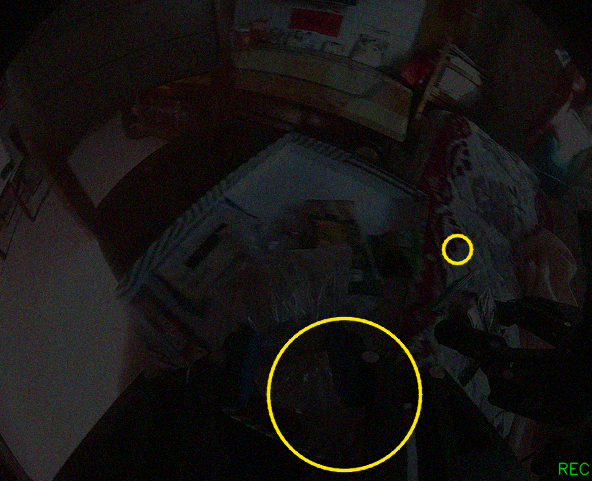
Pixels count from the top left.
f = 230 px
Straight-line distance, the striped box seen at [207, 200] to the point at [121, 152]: 128.4 cm.
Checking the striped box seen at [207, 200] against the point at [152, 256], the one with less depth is the point at [152, 256].
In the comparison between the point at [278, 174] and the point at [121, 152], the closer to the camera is the point at [278, 174].
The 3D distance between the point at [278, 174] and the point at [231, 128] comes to 17.8 cm.
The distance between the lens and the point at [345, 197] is 29.1 cm.
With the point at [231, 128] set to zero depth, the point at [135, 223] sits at -13.5 cm.
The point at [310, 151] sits 31.6 cm from the camera.
